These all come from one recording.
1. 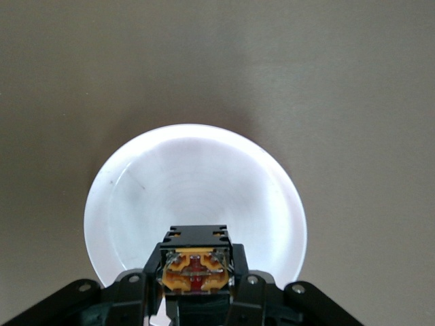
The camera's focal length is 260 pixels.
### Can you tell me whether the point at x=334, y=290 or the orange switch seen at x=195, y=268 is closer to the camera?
The orange switch seen at x=195, y=268.

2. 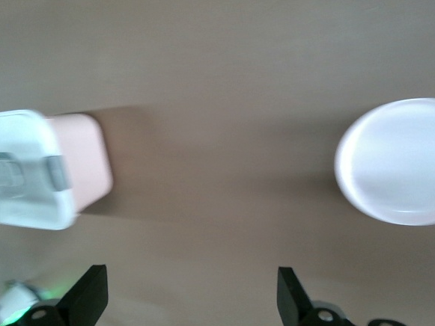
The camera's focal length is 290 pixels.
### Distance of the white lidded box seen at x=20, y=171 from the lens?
About 562 mm.

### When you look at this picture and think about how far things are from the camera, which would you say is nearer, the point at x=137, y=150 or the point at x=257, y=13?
The point at x=257, y=13.

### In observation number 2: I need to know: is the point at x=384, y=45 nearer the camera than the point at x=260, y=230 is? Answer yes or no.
Yes.

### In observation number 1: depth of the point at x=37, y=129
About 229 mm.

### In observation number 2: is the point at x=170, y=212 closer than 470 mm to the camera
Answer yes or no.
No.

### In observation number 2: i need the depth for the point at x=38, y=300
About 975 mm.

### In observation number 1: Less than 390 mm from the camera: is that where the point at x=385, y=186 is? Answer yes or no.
Yes.

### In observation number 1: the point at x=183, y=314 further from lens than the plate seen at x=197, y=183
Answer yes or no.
No.

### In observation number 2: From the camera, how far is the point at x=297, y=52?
About 443 mm.

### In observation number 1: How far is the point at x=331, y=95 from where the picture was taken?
About 206 mm.

